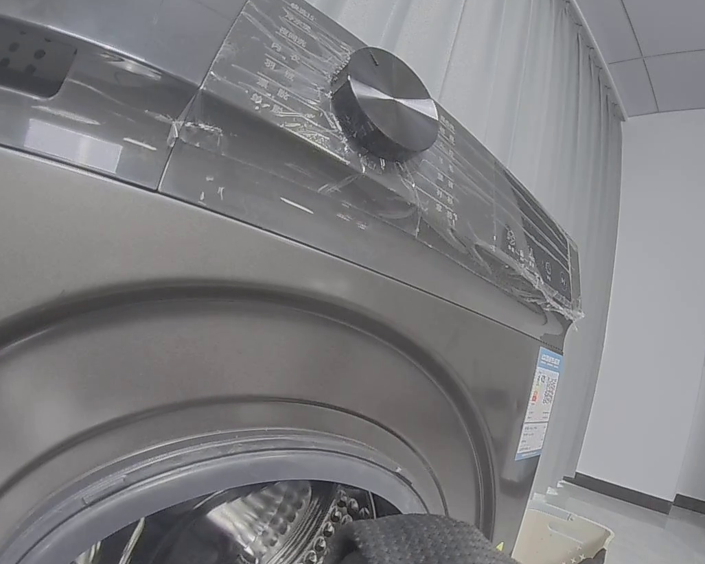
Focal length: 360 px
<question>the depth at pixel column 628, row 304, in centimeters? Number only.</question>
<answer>191.6</answer>
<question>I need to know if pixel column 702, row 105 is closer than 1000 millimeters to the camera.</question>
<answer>no</answer>
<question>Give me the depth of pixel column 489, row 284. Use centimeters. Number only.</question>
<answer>23.2</answer>
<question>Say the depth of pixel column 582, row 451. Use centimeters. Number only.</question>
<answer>188.7</answer>
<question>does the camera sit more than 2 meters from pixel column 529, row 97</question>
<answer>no</answer>
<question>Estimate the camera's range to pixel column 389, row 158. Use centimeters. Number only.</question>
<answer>17.1</answer>
